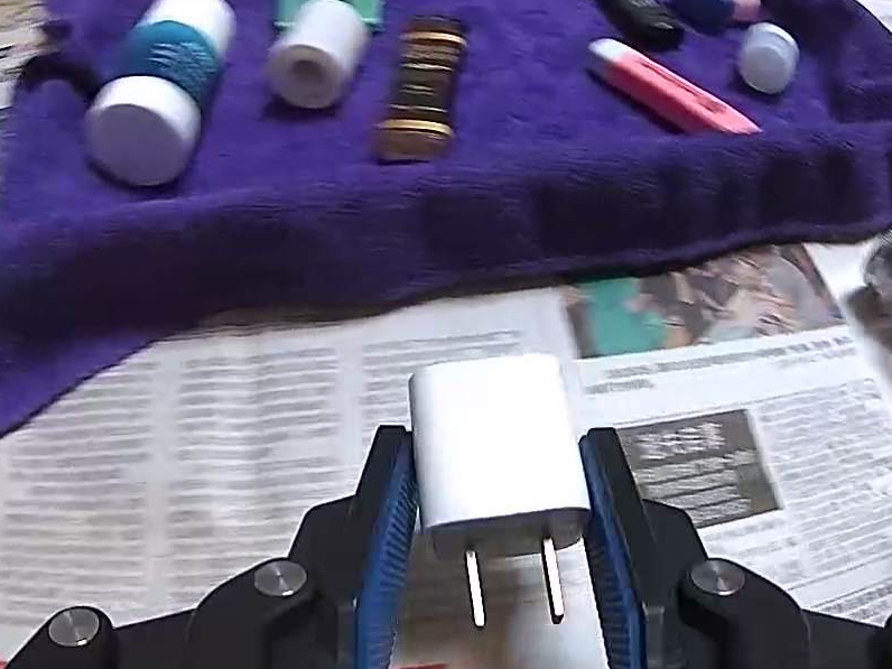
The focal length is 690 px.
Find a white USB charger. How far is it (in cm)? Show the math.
Location: (498, 445)
Edge pixels: (418, 497), (587, 484)
Span in the image = sqrt((587 - 418)**2 + (497 - 484)**2) = 169 px
True span ~ 2.6 cm
Distance from the camera = focal length * true span / span in the image = 690 * 2.6 / 169 = 10.6 cm
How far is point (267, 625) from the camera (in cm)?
6.7
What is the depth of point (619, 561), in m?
0.084
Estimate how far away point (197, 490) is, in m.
0.146
